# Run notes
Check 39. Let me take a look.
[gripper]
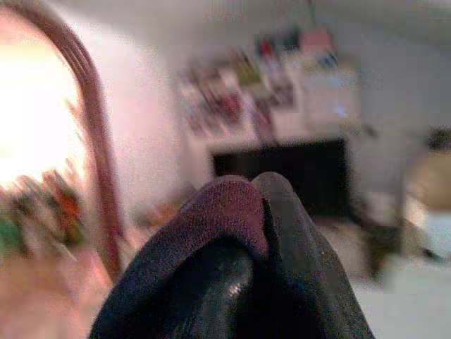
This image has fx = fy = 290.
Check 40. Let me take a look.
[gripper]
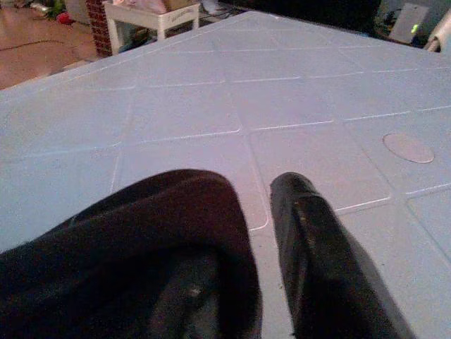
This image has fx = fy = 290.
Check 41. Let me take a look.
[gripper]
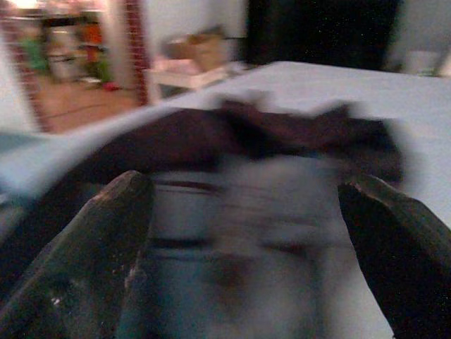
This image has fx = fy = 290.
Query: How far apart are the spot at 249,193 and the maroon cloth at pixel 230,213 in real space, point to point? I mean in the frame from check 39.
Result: 9 mm
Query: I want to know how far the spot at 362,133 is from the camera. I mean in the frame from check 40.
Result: 285 mm
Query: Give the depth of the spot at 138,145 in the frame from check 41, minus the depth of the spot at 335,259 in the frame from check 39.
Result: 154 mm
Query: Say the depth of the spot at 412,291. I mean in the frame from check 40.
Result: 160 mm
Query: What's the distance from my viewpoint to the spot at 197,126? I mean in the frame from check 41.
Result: 232 mm
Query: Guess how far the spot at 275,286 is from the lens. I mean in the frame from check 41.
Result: 137 mm
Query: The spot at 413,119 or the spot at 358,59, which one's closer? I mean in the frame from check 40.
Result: the spot at 413,119
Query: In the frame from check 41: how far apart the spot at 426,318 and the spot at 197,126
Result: 194 mm
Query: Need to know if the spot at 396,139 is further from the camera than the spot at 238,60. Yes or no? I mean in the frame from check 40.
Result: no
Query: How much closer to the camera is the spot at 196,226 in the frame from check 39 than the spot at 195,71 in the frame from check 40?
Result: 297 mm
